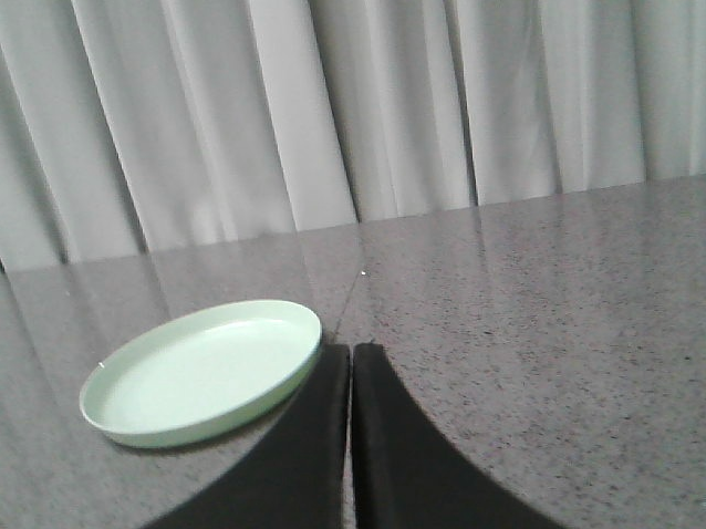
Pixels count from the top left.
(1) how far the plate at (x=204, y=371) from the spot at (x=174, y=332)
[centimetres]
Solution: About 8.4 cm
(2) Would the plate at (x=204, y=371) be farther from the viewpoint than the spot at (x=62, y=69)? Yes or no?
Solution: No
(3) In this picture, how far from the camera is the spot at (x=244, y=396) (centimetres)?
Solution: About 40.1 cm
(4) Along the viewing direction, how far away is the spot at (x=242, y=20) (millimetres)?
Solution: About 716 mm
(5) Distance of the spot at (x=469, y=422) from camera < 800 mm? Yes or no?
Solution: Yes
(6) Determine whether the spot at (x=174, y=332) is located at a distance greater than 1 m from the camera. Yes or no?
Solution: No
